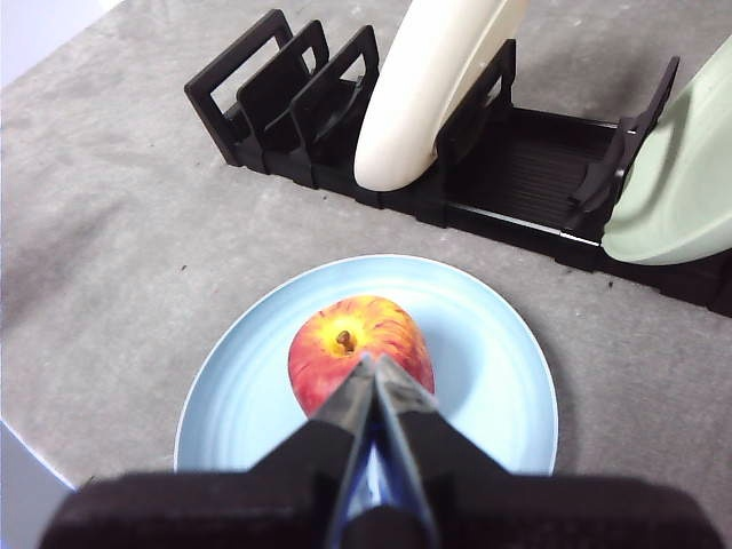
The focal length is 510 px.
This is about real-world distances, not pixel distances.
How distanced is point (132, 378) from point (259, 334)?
96 millimetres

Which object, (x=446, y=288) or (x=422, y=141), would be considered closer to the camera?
(x=422, y=141)

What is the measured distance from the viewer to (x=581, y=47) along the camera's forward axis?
17.58 inches

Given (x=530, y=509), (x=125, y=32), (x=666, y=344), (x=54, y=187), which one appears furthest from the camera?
(x=125, y=32)

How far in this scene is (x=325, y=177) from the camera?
400mm

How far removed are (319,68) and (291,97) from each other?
38 mm

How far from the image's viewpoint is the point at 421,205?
358 millimetres

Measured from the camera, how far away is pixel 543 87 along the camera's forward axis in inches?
16.80

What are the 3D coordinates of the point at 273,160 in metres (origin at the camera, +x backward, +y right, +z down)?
(-0.423, -0.083, -0.092)

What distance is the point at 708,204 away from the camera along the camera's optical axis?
0.258 meters

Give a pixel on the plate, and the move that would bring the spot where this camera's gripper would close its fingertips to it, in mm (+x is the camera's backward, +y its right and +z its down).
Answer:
[492,356], offset (-155, 66, 21)

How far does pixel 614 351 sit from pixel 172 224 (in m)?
0.344

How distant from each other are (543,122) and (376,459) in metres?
0.328

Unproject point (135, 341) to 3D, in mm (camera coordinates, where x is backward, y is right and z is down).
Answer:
(-362, -167, 48)

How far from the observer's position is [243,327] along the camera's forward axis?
0.320m

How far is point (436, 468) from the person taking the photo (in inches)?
3.17

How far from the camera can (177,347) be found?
1.150ft

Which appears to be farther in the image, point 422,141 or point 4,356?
point 4,356
